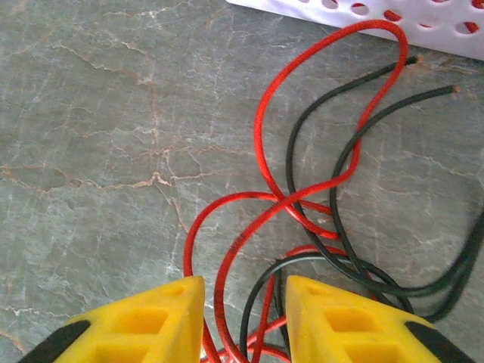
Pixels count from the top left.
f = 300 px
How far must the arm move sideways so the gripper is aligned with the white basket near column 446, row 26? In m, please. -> 0.086 m right
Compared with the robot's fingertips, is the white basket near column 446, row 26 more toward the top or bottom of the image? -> top
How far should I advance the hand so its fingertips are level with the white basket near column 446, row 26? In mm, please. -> approx. 72 mm
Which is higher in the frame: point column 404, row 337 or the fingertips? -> the fingertips
